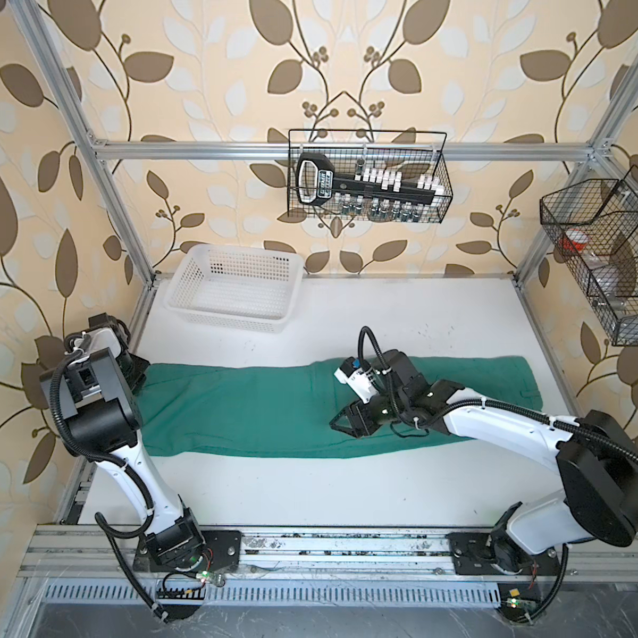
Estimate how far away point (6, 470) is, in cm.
71.1
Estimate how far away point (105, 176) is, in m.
0.982
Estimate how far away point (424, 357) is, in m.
1.043
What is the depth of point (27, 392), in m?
0.752
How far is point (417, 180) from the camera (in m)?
0.834
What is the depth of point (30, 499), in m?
0.764
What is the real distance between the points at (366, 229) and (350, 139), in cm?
27.6
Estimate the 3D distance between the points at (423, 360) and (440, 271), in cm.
36.5
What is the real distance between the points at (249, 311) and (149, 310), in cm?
30.0
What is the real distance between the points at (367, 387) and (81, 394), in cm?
49.0
